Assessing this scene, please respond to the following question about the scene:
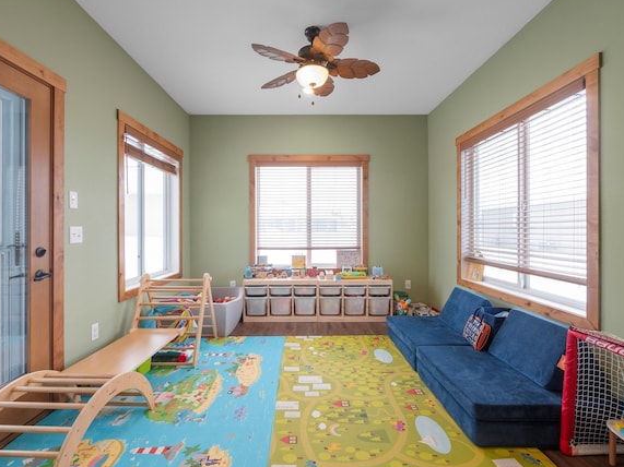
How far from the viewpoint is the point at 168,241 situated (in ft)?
13.2

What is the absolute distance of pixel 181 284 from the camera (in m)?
4.11

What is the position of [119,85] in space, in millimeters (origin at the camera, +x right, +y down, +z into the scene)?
(-1776, -1367, 2727)

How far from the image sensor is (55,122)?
6.60 feet

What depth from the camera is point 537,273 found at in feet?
8.07

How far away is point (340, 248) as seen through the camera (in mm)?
4570

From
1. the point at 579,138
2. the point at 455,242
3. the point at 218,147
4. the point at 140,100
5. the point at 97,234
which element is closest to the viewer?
the point at 579,138

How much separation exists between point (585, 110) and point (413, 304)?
295cm

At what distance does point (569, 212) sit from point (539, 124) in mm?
782

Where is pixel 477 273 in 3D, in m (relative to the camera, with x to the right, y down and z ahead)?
(1.82, 0.44, 3.36)

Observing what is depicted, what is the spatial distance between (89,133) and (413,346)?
127 inches

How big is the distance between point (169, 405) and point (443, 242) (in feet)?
11.6

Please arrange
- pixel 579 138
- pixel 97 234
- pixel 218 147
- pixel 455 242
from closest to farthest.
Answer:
1. pixel 579 138
2. pixel 97 234
3. pixel 455 242
4. pixel 218 147

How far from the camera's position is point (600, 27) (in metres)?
1.89

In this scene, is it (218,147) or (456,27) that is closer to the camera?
(456,27)

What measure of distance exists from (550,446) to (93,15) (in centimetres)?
432

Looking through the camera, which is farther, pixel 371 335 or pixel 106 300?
pixel 371 335

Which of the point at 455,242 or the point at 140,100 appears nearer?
the point at 140,100

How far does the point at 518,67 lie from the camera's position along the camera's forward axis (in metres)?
2.60

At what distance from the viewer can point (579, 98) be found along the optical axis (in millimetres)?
2086

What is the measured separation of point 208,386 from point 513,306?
8.88 ft

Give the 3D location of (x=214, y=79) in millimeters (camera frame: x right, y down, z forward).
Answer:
(-1092, -1733, 3332)

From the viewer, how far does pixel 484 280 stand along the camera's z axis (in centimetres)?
330
